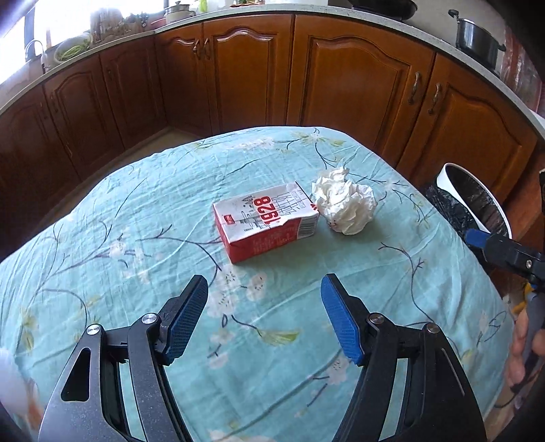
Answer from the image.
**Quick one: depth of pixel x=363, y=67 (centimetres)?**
roughly 44.8cm

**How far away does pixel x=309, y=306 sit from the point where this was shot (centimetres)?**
roughly 15.5cm

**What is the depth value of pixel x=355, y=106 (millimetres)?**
roughly 559mm

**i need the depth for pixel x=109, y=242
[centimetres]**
roughly 18.2cm

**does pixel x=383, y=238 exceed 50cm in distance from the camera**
no

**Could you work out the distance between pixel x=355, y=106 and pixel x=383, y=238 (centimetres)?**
roughly 56.6cm

